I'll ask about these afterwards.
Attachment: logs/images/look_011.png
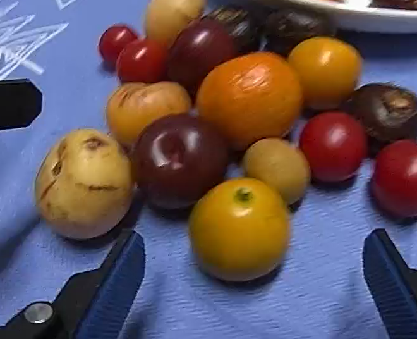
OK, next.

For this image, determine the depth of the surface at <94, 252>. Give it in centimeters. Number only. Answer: 16
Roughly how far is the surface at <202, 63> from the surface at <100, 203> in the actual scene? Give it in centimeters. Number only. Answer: 9
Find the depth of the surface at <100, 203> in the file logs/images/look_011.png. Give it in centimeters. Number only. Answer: 14
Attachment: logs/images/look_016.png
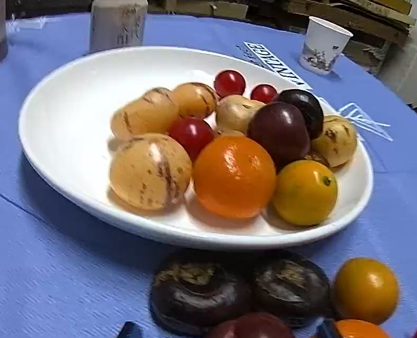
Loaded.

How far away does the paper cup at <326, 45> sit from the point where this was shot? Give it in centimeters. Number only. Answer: 46
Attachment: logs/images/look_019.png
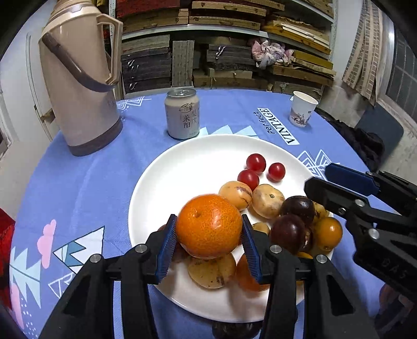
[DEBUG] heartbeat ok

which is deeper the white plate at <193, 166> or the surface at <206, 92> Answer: surface at <206, 92>
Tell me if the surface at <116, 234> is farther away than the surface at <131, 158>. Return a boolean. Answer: false
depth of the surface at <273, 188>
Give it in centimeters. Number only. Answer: 18
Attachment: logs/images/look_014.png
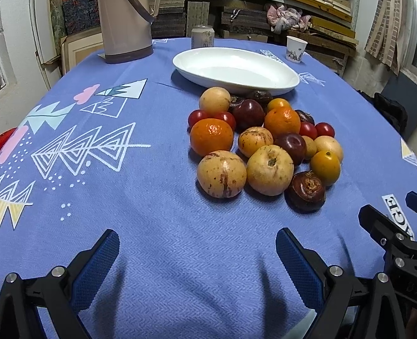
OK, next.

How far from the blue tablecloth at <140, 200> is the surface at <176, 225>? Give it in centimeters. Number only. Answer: 4
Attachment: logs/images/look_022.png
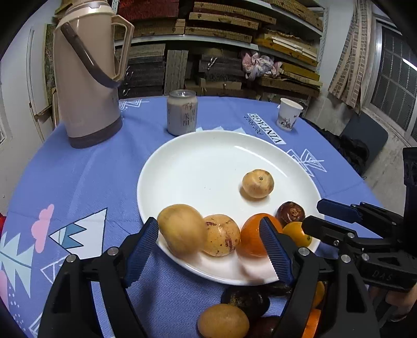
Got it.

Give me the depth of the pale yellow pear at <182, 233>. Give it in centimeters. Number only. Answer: 11
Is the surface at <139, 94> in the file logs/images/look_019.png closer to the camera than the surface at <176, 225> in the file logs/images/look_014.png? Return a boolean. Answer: false
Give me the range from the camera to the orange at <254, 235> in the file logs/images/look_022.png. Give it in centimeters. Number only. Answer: 14
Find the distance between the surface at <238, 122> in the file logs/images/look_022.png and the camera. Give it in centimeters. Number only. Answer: 41
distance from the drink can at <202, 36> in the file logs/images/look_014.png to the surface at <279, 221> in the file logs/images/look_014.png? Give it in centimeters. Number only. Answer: 50
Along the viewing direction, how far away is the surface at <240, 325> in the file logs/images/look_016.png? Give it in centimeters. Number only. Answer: 11
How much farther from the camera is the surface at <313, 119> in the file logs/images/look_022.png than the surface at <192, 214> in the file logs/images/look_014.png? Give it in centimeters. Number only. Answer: 125
